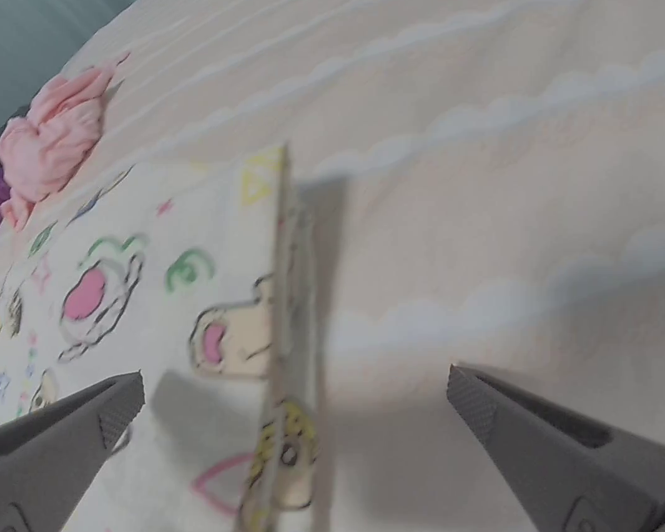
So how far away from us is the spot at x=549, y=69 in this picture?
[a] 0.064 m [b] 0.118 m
b
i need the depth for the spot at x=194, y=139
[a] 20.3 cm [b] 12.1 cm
a
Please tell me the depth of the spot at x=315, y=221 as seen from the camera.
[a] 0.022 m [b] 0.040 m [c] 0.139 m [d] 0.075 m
c
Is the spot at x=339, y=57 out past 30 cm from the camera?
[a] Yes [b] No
b
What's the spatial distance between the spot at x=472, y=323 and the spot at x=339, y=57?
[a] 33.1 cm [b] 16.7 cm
b
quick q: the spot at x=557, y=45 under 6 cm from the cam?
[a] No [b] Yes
a
